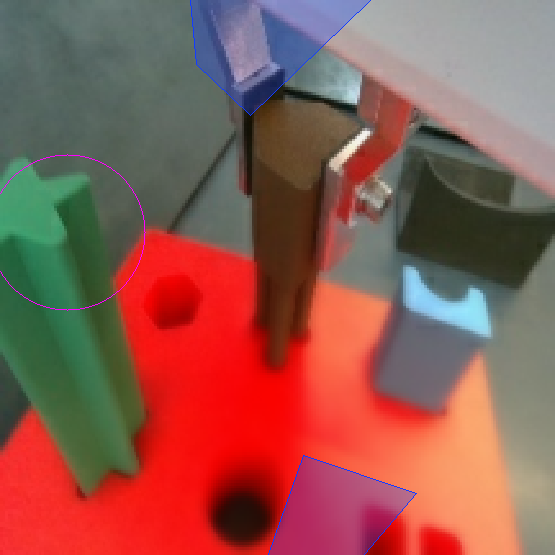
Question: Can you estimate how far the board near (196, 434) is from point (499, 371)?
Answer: 9.4 in.

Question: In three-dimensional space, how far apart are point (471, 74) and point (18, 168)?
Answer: 4.5 in.

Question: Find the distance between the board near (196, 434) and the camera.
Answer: 6.4 in.

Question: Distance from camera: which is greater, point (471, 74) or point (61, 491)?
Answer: Point (61, 491).

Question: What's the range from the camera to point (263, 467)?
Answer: 6.8 in.

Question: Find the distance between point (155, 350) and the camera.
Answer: 7.4 in.

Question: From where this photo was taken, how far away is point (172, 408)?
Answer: 6.7 in.

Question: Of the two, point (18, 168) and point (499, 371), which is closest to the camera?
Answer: Point (18, 168).

